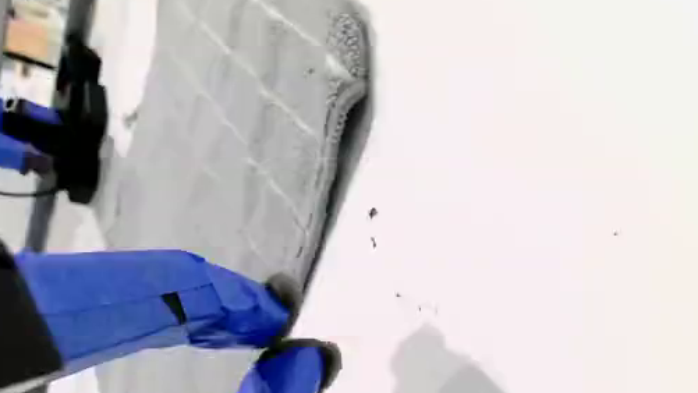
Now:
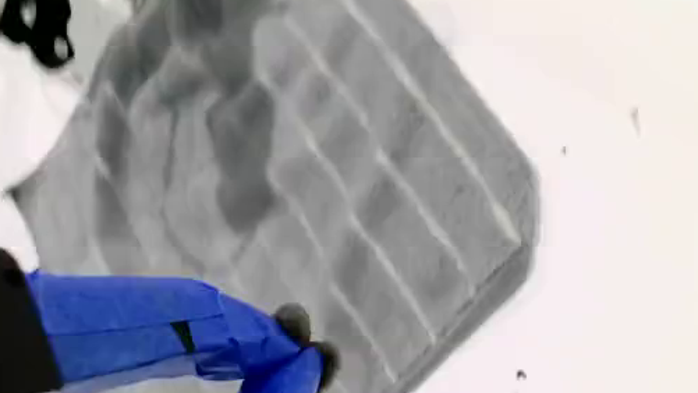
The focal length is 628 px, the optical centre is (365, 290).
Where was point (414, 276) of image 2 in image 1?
[290, 180]
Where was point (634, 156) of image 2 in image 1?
out of view
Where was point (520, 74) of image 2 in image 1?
out of view
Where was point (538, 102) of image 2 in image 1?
out of view
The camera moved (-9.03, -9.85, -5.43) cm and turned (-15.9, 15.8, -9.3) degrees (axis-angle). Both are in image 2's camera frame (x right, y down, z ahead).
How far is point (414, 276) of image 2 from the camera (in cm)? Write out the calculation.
Match in image 1: (290, 180)
Lens distortion: small
Without the rotation = (290, 180) rotated by (15.9, -15.8, 9.3) degrees = (124, -60)
Disparity in y = -60 - 276 = -336 px
Pixels from centre = -60 - 290 = -350 px
Depth = (focal length * move down - pixels from centre * move ahead) / disparity = (628 * (-9.85) - (-350) * (-5.43)) / (-336) = (-6185.8 - 1900.5) / (-336) = -8086.3 / (-336) = 24.1 cm
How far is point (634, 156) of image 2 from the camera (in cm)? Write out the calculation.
Match in image 1: out of view, so can't triangulate
Depth by eye ≈ 18.8 cm
